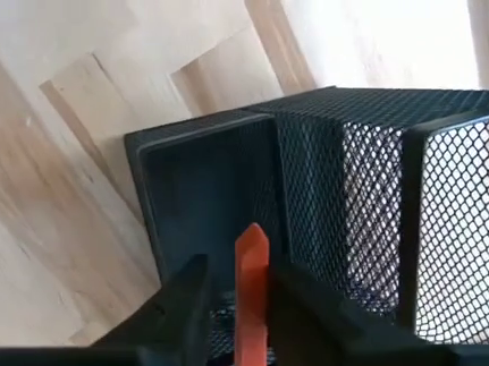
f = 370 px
The Euclidean distance from the gripper fingertips to the orange pencil is 17 millimetres.
